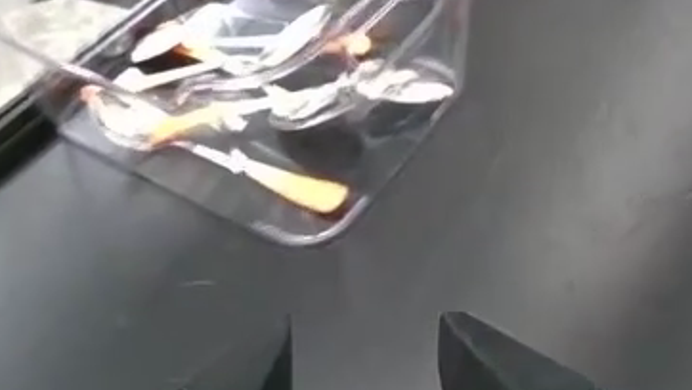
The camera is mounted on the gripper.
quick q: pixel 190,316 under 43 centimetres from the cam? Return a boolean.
True
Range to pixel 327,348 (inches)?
9.8 inches.
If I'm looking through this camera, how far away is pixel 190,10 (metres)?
0.445 metres.
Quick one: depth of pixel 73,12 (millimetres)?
392 millimetres.
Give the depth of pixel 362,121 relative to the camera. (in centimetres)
33.1 centimetres.
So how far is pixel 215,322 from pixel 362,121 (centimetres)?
13.2 centimetres.
